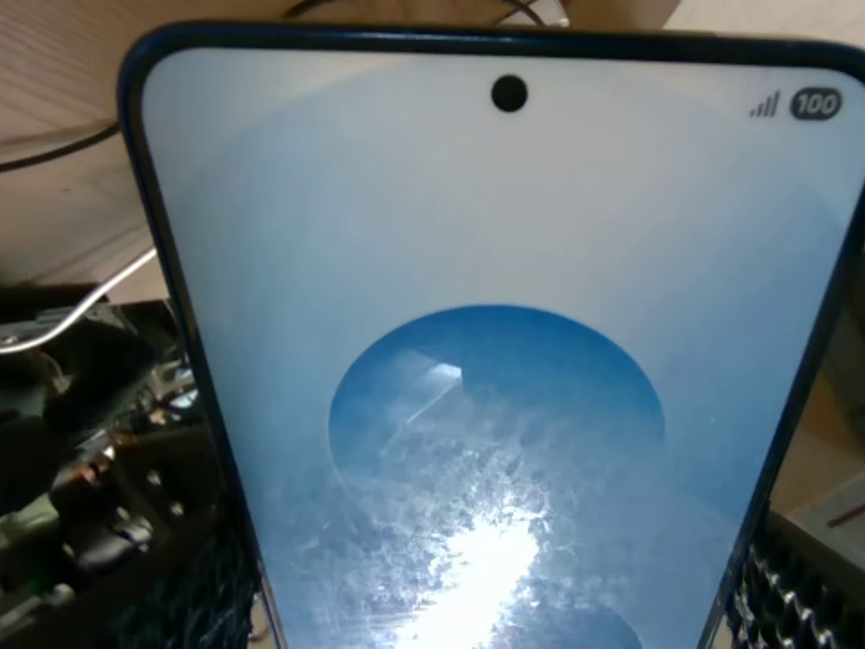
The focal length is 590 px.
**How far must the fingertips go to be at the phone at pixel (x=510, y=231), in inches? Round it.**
about 2 in

